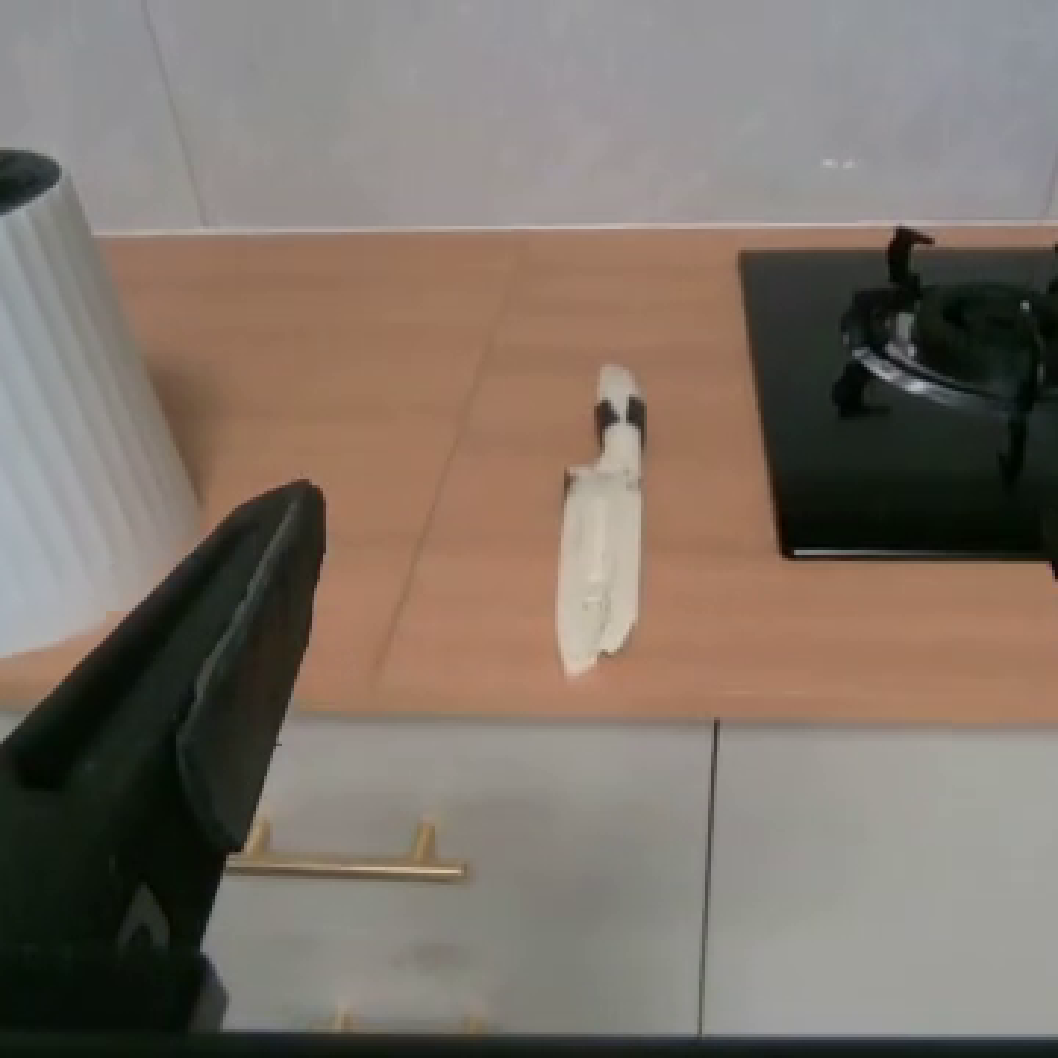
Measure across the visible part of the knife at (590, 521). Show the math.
Real size: about 4.3 cm
Edges: (562, 520), (641, 523)
Size in pixels = sqrt((641 - 562)^2 + (523 - 520)^2) = 79 px
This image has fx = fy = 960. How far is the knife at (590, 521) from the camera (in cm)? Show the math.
Depth = focal length * real size / size in pixels = 960 * 4.3 / 79 = 52.3 cm
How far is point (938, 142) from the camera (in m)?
0.834
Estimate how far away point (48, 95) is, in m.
0.858
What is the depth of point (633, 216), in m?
0.888
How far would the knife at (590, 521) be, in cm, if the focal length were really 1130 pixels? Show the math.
Depth = focal length * real size / size in pixels = 1130 * 4.3 / 79 = 61.5 cm
